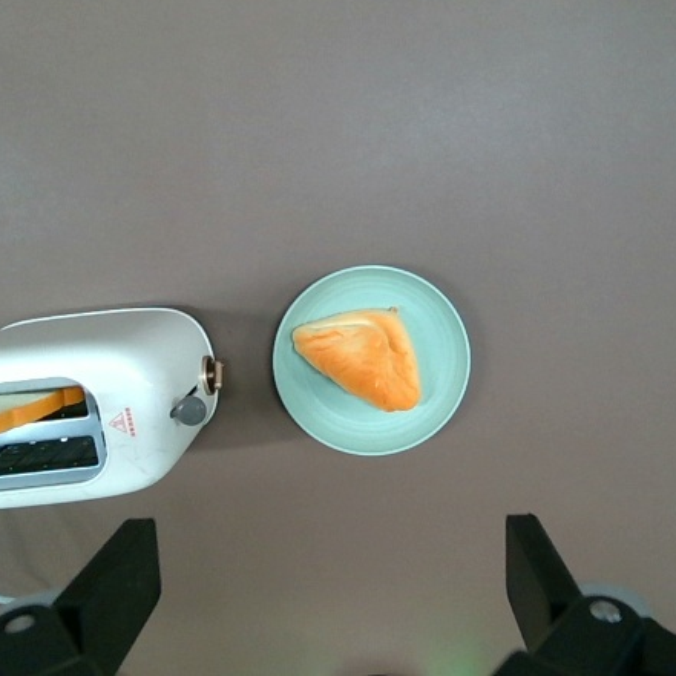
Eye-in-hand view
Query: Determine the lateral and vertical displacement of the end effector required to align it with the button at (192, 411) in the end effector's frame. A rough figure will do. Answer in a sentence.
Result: Aligning the claw with the button at (192, 411) in the gripper's own frame takes 14 centimetres to the left and 7 centimetres down.
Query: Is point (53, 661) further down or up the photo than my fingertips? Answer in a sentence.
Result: In the photo, point (53, 661) appears further down.
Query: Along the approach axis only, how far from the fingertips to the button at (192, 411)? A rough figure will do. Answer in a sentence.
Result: Along where the gripper points, the separation between its tips and the button at (192, 411) is 31 centimetres.
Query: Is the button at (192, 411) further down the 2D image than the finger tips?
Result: No.
